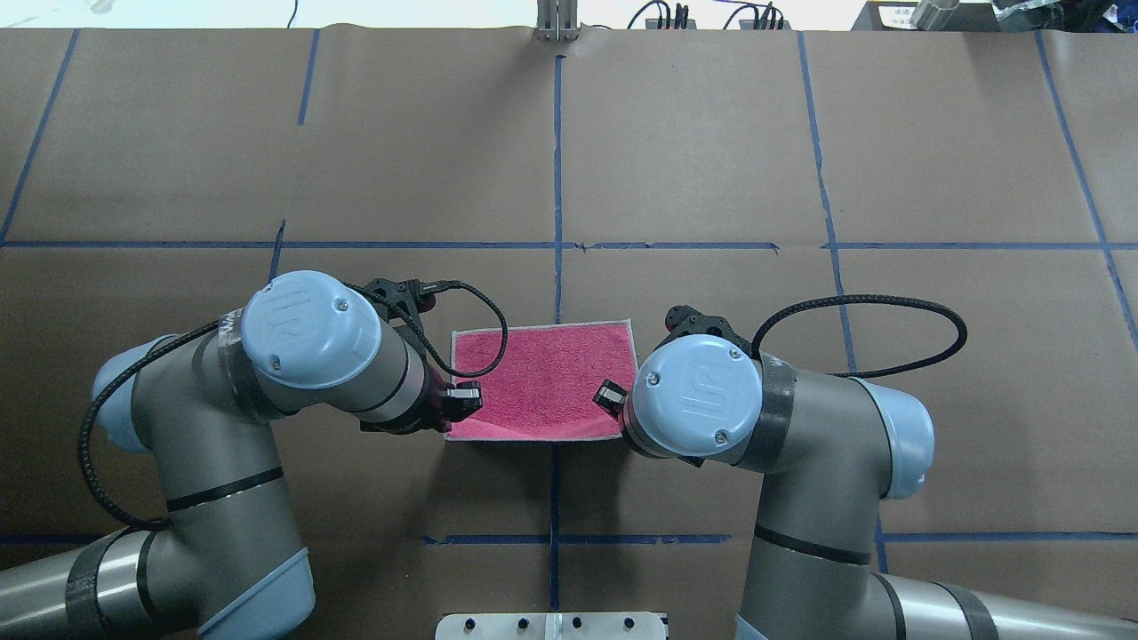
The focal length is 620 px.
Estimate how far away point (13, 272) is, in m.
0.87
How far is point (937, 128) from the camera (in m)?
0.98
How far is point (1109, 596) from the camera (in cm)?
74.0
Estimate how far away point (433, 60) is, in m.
1.02
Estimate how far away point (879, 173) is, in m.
0.94
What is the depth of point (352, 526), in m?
0.76
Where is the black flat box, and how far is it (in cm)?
(874, 16), 110.8 cm
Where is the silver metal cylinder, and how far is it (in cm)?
(929, 15), 107.8 cm
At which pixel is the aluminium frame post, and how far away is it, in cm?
(556, 20), 98.9 cm
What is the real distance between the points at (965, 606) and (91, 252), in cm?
110.2
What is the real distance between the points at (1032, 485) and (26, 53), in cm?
162.7
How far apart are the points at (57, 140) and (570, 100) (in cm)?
78.8
